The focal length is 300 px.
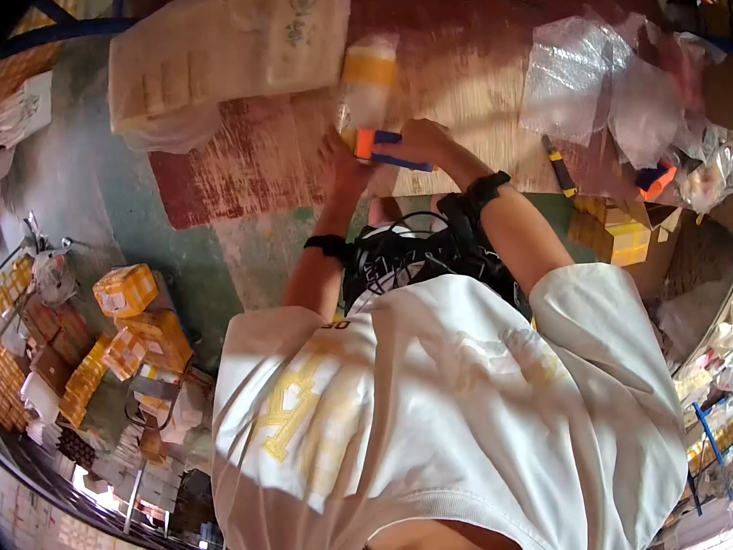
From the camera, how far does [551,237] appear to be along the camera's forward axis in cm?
32.9

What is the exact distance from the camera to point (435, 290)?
34.6 centimetres

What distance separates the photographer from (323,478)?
0.610 feet

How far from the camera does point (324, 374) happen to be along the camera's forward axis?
290 mm

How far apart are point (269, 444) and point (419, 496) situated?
13.5cm

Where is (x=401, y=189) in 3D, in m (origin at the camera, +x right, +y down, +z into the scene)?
(0.076, -0.194, 0.659)

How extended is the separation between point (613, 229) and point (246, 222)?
5.782 feet

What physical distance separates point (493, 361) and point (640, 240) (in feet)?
4.075

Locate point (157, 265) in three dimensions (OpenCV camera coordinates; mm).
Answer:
(-1362, -78, 1614)

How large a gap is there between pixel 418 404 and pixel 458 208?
28.0 cm

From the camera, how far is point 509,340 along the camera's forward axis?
0.857ft

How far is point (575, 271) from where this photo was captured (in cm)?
29.5

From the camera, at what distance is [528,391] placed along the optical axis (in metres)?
0.211

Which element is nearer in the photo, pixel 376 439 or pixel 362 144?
pixel 376 439

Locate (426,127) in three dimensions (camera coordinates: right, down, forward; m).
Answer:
(0.095, -0.248, 0.454)

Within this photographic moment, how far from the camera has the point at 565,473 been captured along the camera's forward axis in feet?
0.448

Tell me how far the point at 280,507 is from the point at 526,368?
0.771ft

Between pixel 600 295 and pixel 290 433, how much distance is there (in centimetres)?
34.6

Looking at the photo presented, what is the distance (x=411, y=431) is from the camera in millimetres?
194
